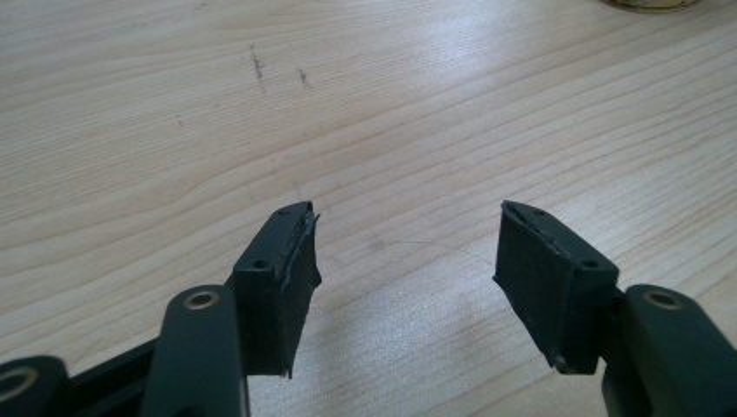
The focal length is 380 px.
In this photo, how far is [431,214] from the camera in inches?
5.79

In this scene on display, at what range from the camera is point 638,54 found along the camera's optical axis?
18.8 cm

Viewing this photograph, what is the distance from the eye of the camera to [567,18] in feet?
0.676

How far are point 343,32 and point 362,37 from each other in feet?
0.040

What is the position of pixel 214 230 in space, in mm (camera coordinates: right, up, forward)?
(-61, -8, 149)

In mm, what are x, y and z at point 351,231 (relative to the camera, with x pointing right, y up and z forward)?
(-7, -9, 145)

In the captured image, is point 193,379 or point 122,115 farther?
point 122,115

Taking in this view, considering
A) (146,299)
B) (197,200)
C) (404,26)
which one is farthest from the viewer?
(404,26)

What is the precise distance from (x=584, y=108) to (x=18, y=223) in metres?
0.251

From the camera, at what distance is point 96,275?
142mm

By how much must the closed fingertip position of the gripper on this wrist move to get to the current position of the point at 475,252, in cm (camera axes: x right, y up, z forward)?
(2.9, -1.4, 2.6)

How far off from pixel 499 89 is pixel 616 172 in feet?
0.208

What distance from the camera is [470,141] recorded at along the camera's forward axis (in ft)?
0.540

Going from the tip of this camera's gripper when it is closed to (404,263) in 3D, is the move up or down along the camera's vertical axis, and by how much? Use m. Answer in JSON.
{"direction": "down", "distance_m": 0.018}

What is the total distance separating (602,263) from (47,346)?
16.9 centimetres

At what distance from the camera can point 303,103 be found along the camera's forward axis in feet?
0.600

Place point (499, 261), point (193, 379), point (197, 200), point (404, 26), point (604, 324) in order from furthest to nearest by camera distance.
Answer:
point (404, 26) → point (197, 200) → point (499, 261) → point (604, 324) → point (193, 379)

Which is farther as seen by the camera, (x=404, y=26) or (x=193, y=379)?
(x=404, y=26)

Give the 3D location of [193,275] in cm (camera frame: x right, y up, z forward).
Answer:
(-6.5, -2.5, 14.0)

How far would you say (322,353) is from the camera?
0.403 feet

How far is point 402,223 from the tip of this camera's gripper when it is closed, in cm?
3.5

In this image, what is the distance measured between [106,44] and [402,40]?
0.562 ft

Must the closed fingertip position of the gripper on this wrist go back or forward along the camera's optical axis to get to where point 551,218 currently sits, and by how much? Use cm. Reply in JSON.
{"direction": "back", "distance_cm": 2.2}

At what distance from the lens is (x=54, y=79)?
204 millimetres

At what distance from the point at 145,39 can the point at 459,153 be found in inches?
7.64

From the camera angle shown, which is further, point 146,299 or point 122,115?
point 122,115

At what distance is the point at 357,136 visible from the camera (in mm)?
170
